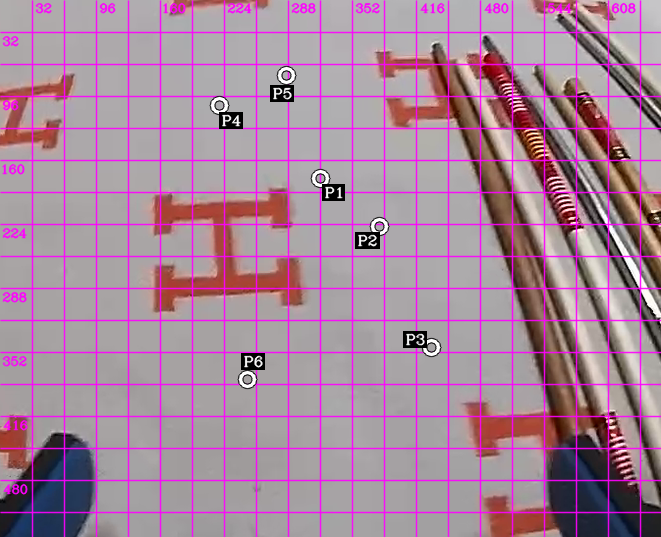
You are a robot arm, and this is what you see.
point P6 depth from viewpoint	17 centimetres
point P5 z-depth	23 centimetres
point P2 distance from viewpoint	20 centimetres
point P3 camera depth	18 centimetres
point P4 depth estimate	22 centimetres
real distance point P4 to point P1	5 centimetres
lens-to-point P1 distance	21 centimetres
